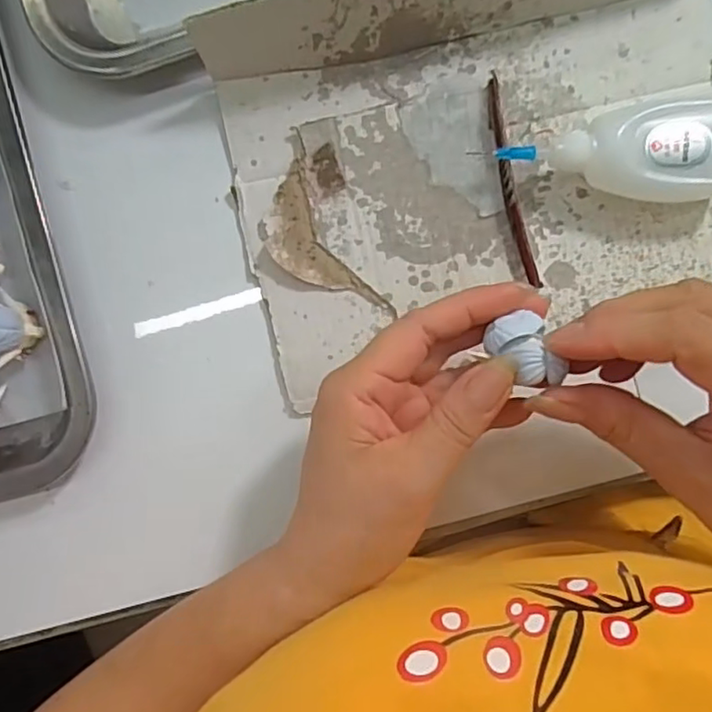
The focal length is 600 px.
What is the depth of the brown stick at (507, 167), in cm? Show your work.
Edge pixels: (488, 81), (532, 285)
Real size ≈ 9.8 cm
Apparent size = sqrt((532 - 488)^2 + (285 - 81)^2) = 209 px
Depth = focal length * real size / apparent size = 600 * 9.8 / 209 = 28.1 cm
